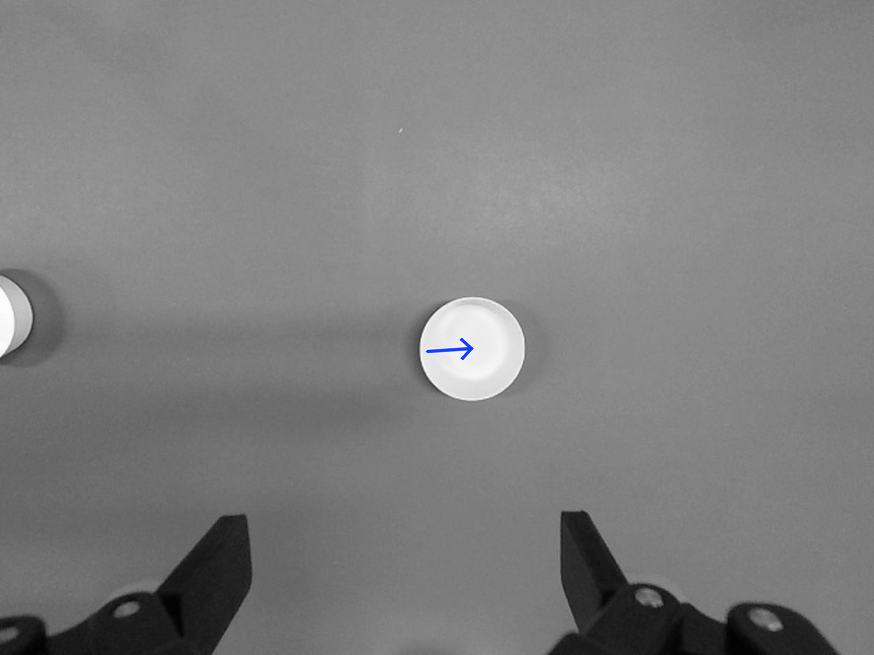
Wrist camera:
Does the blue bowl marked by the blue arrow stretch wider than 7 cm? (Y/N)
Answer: Y
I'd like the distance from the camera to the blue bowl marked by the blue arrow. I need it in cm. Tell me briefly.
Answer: Roughly 63.2 cm.
